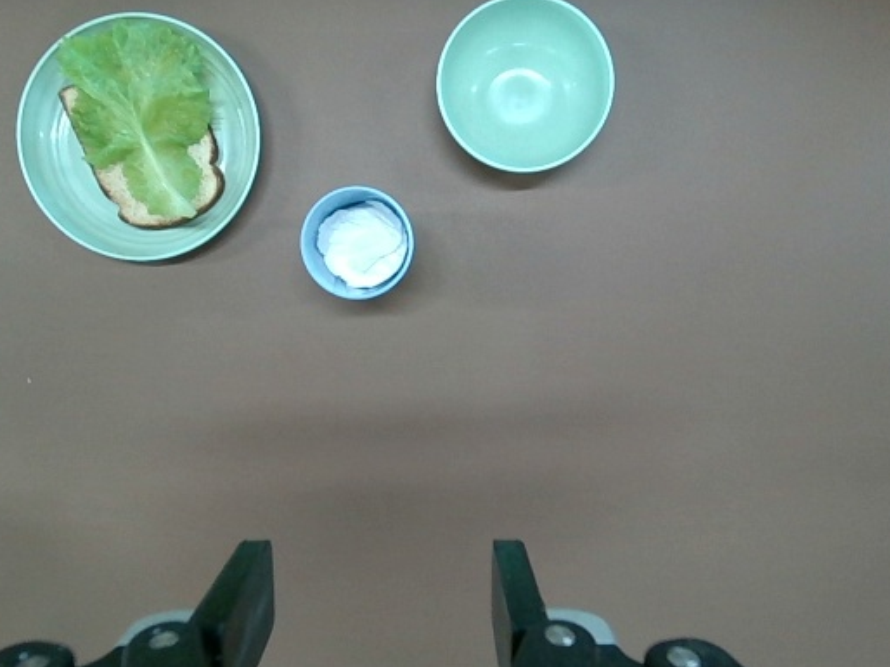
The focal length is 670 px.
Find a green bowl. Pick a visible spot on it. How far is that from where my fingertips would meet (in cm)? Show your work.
Where the fingertips would meet: at (380, 574), depth ≈ 16.4 cm
Green bowl: at (527, 66), depth ≈ 54.8 cm
Ahead = object depth − fingertip depth = 54.8 − 16.4 = 38.4 cm
Right of the fingertips ≈ 9.6 cm
Down from the fingertips ≈ -27.1 cm
Total distance = √(ahead² + right² + down²) = √(38.4² + 9.6² + (-27.1)²) = 48.0 cm
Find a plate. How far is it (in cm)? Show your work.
Position in the image: (61, 182)
Edges: (50, 48), (226, 224)
Size in the image = √((226 − 50)² + (224 − 48)²) = 249 px
Actual size ≈ 19.5 cm
Depth = focal length × actual size ÷ size in the image = 670 × 19.5 ÷ 249 = 52.5 cm
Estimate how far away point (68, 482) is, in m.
0.589
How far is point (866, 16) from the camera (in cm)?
55.6
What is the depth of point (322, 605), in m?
0.595
